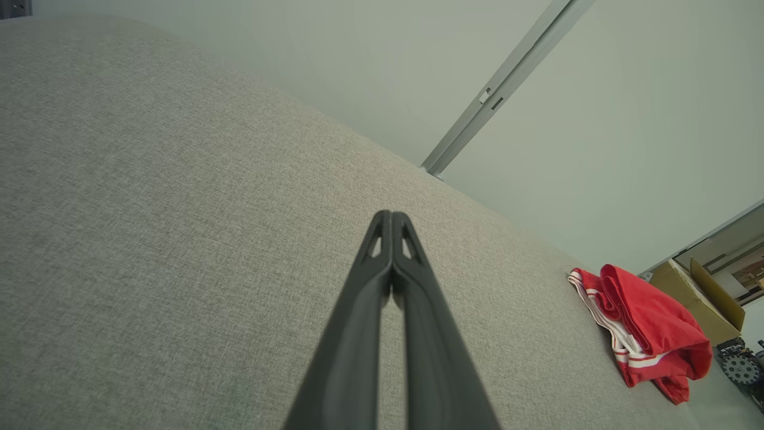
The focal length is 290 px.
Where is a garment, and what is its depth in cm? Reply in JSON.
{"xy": [661, 344], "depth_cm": 36.3}
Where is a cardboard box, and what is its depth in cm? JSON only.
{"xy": [693, 288], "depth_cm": 93.8}
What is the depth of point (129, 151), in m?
0.197
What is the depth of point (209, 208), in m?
0.203
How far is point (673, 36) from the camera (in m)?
0.575
